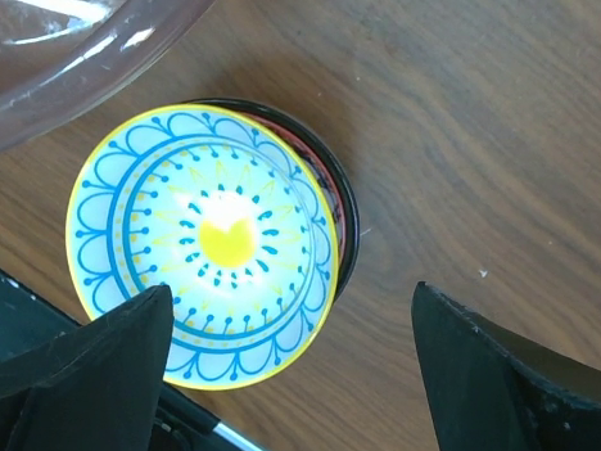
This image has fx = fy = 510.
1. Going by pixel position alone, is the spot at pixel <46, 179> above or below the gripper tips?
above
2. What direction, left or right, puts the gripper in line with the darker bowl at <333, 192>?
right
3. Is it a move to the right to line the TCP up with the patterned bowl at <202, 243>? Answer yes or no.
no
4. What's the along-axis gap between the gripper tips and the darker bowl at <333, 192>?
2.6 inches
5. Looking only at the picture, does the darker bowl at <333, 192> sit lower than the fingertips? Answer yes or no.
no
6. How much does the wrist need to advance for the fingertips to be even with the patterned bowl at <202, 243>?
3.1 inches
